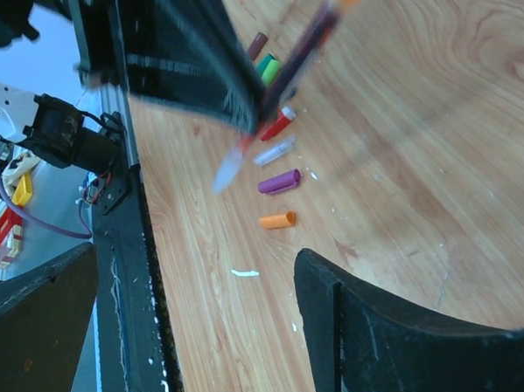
Q: What's the horizontal offset of the purple cap at x=282, y=182 from the tool tip in this view?
(A) right: 6.9cm
(B) left: 6.9cm
A: (A)
Q: How far should the end effector advance along its axis to be level with the purple cap at x=282, y=182?
(A) 88.0cm
(B) 48.5cm
(C) 26.7cm
(D) 14.7cm
A: (D)
Q: Tell me the distance from the camera to the orange cap at x=282, y=220.
(A) 31.9cm
(B) 14.9cm
(C) 68.3cm
A: (A)
Q: Where is the orange cap at x=282, y=220 left-right relative to the gripper fingers, and how far?
(A) right: 6.7cm
(B) left: 6.7cm
A: (A)
